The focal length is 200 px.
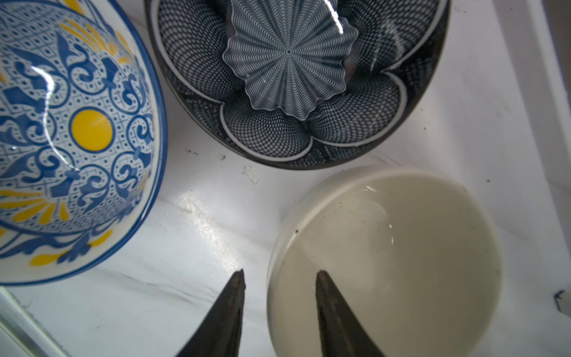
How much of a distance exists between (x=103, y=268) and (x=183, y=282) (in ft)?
0.177

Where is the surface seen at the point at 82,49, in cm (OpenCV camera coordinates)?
(-10.3, -5.9, 10.4)

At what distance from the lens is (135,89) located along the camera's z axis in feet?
0.366

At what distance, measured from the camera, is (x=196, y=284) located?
5.80 inches

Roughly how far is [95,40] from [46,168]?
0.074 meters

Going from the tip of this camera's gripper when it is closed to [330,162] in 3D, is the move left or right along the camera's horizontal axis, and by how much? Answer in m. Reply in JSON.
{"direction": "right", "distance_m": 0.023}

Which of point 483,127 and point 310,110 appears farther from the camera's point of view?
point 483,127

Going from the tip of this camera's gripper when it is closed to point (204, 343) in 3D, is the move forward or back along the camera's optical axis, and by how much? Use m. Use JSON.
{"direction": "back", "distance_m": 0.037}

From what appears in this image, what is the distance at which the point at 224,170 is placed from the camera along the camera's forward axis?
137 millimetres

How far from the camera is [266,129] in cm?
10.0

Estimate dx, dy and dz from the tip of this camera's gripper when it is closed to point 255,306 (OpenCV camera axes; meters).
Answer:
(-0.016, 0.050, 0.060)

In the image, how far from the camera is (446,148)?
152 millimetres

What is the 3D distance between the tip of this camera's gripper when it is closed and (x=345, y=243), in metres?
0.081

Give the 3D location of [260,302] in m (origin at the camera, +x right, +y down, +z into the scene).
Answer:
(-0.013, 0.097, 0.155)

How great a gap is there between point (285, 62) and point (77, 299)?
20.7 cm

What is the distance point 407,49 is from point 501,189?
158 millimetres

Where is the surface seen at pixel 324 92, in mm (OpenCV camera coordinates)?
(27, -42, 118)

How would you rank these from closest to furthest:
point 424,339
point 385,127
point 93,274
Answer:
1. point 385,127
2. point 424,339
3. point 93,274

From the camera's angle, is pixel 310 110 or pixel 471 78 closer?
pixel 310 110

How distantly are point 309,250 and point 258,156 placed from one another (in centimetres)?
10.2

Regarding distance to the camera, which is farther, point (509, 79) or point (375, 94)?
point (509, 79)

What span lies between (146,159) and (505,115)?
10.15 inches

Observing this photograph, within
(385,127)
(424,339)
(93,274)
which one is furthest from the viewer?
(93,274)

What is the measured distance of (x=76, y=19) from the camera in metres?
0.089

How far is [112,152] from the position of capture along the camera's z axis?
119mm

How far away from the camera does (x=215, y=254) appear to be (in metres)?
0.146

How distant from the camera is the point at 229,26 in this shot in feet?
0.346
